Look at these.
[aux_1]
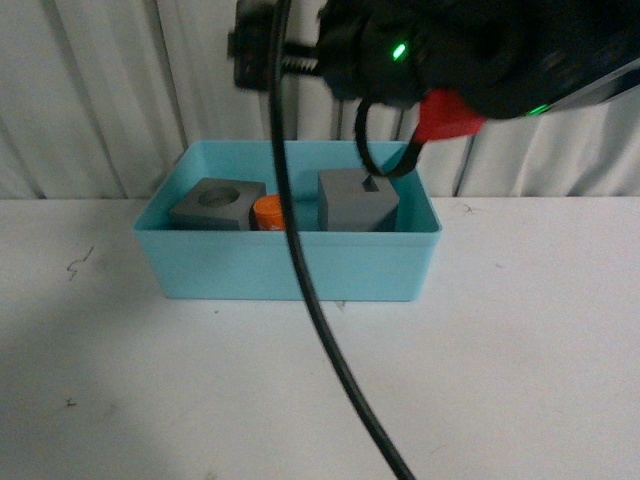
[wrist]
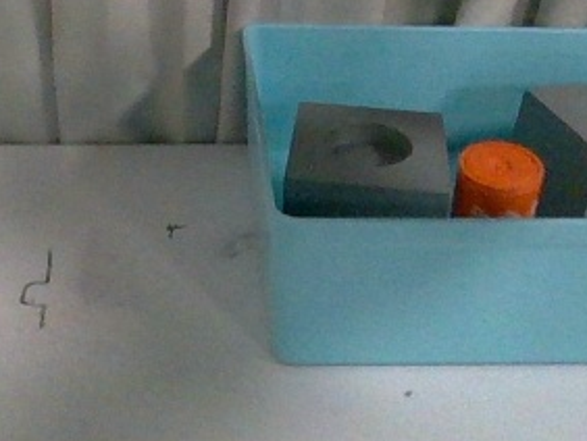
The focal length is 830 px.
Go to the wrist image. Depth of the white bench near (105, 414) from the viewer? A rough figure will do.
Estimated at 42 centimetres.
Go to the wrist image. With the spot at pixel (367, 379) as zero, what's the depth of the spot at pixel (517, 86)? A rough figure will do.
Around 17 centimetres deeper.
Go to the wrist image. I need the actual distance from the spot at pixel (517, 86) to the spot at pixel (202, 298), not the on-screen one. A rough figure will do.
Just about 29 centimetres.
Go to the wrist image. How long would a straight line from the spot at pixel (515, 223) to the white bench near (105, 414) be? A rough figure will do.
My estimate is 22 centimetres.
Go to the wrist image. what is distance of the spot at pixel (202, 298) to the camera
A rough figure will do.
It's 49 centimetres away.
